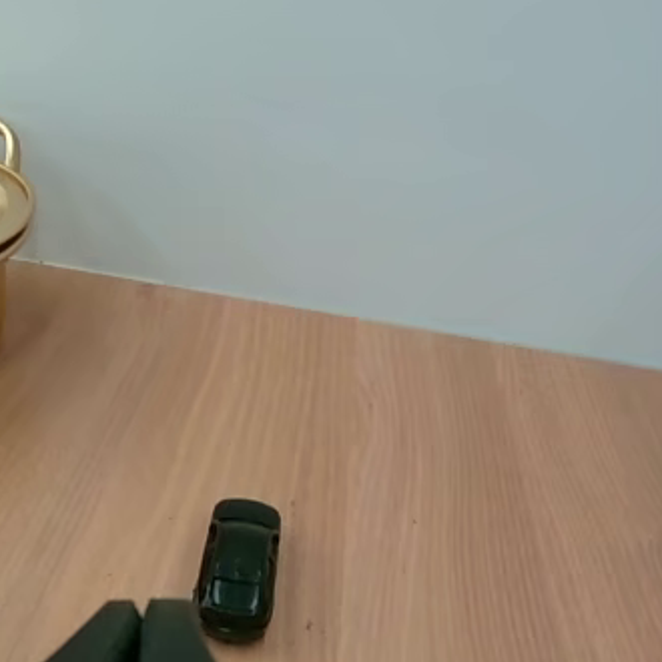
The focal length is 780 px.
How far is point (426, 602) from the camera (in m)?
0.29
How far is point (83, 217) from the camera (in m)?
0.47
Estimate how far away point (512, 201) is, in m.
0.43
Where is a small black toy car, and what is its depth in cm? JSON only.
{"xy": [241, 548], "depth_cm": 27.7}
